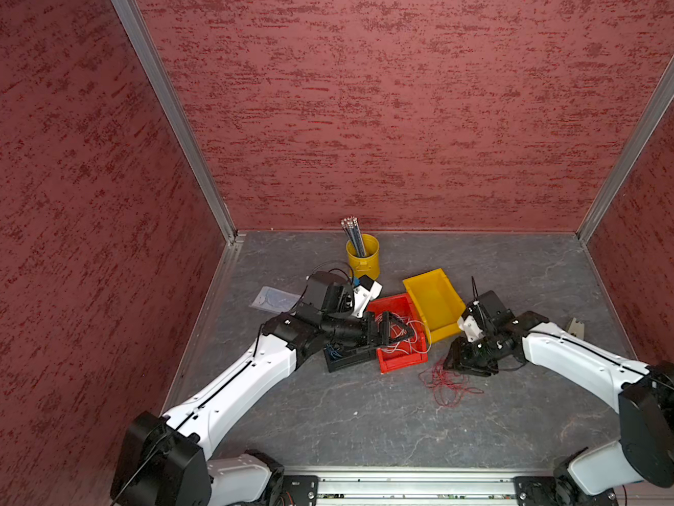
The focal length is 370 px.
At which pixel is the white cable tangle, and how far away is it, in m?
(413, 393), 0.895 m
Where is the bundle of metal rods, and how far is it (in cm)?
(350, 224), 101.1 cm
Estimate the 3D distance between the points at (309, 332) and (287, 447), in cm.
39.1
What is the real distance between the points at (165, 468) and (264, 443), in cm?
46.2
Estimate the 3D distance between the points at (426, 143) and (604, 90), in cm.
44.9
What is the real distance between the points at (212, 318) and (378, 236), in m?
0.560
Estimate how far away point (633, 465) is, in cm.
48.1
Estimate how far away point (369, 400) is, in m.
0.889
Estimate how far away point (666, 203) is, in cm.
91.0
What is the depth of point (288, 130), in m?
0.978
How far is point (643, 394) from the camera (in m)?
0.447
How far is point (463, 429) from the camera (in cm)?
84.1
